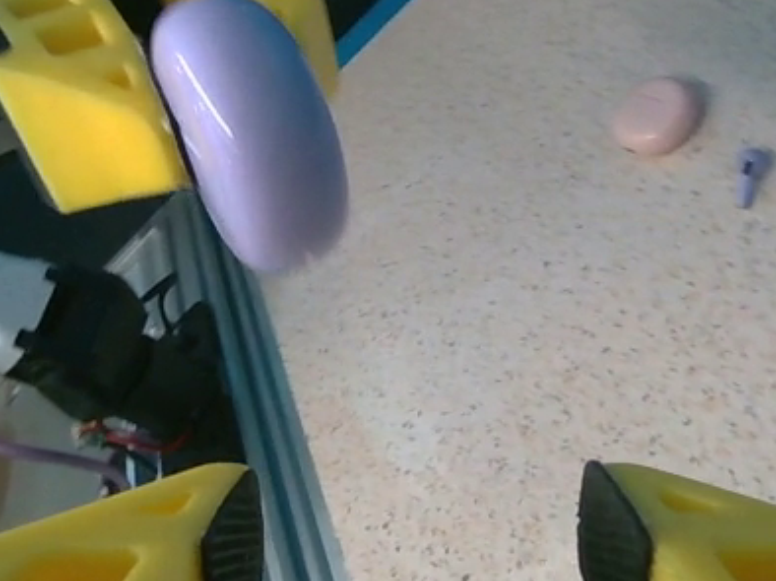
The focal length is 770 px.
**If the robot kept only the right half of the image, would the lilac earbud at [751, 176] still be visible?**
Yes.

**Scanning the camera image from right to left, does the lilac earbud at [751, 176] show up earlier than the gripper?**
Yes.

